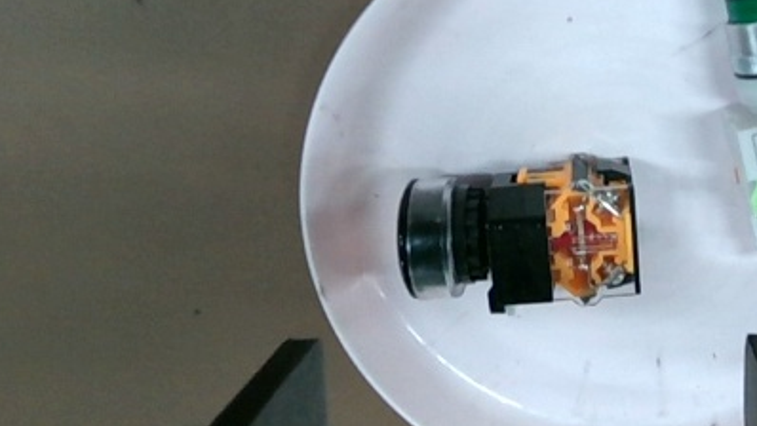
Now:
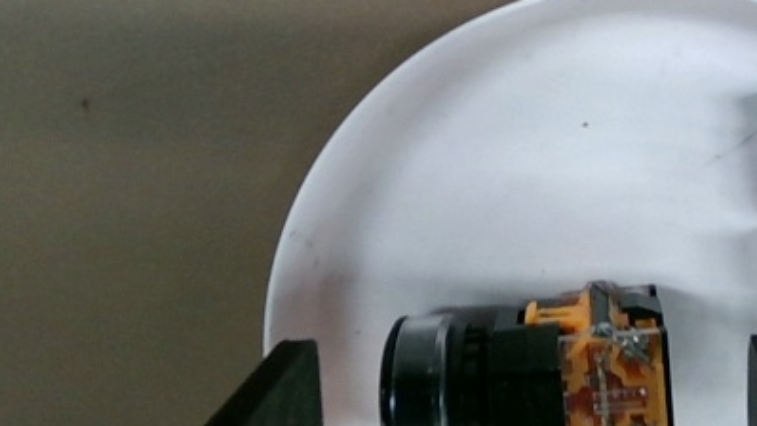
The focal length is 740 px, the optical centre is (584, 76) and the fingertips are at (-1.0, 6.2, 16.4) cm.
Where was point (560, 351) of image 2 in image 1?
[546, 203]
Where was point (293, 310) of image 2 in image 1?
[324, 174]
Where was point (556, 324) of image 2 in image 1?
[543, 183]
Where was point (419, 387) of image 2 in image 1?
[430, 233]
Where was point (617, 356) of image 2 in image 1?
[592, 207]
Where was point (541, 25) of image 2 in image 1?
out of view
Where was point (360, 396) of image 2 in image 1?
[380, 247]
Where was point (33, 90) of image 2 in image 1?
out of view
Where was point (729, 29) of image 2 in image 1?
out of view
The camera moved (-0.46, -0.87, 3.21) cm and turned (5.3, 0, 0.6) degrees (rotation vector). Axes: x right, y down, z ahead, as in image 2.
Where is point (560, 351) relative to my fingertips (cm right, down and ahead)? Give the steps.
Same point in image 1: (546, 203)
Lens distortion: small
Without the rotation = (546, 203) rotated by (-5.3, 0, -0.6) degrees = (547, 275)
Shift in y = 275 - 351 = -76 px
Pixels from centre = 275 - 76 = 199 px
Depth = (focal length × move down - pixels from centre × move ahead) / shift = (740 × (-0.87) - 199 × 3.21) / (-76) = (-643.8 - 638.79) / (-76) = -1282.59 / (-76) = 16.9 cm
Right of the camera = (x - centre x) × depth / focal length = (560 - 584) × 16.9 / 740 = -0.5 cm
Down from the camera = (y - centre y) × depth / focal length = (351 - 76) × 16.9 / 740 = 6.3 cm
Offset = (right, down, depth) - fingertips = (-0.5, 6.3, 16.9) - (-1.0, 6.2, 16.4) = (0.5, 0.1, 0.5) cm
Between the fingers? yes
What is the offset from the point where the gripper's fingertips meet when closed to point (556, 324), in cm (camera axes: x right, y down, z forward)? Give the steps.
Same point in image 1: (543, 183)
Lens distortion: small
Without the rotation = (543, 183) rotated by (-5.3, 0, -0.6) degrees = (544, 254)
Shift in y = 254 - 324 = -70 px
Pixels from centre = 254 - 76 = 178 px
Depth = (focal length × move down - pixels from centre × move ahead) / shift = (740 × (-0.87) - 178 × 3.21) / (-70) = (-643.8 - 571.38) / (-70) = -1215.18 / (-70) = 17.4 cm
Right of the camera = (x - centre x) × depth / focal length = (556 - 584) × 17.4 / 740 = -0.7 cm
Down from the camera = (y - centre y) × depth / focal length = (324 - 76) × 17.4 / 740 = 5.8 cm
Offset = (right, down, depth) - fingertips = (-0.7, 5.8, 17.4) - (-1.0, 6.2, 16.4) = (0.3, -0.4, 1.0) cm
Between the fingers? maybe
